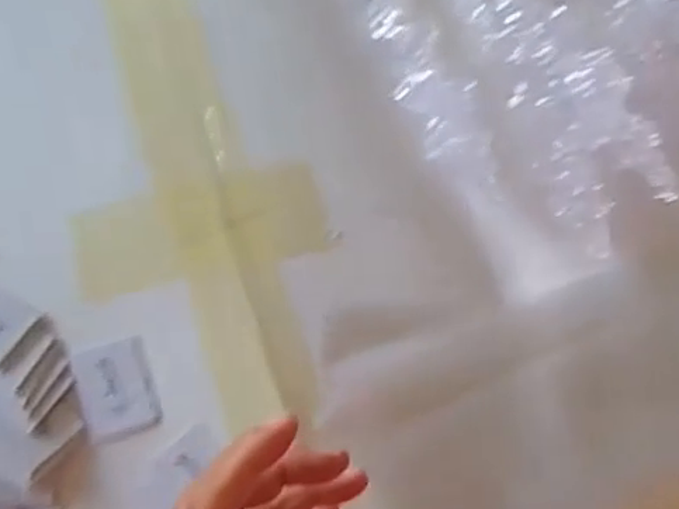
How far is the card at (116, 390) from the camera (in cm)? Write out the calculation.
Edge pixels: (103, 344), (129, 437)
True span ~ 4.3 cm
Apparent span = sqrt((129 - 103)**2 + (437 - 344)**2) = 97 px
Focal length ~ 820 px
Distance from the camera = focal length * true span / apparent span = 820 * 4.3 / 97 = 36.4 cm
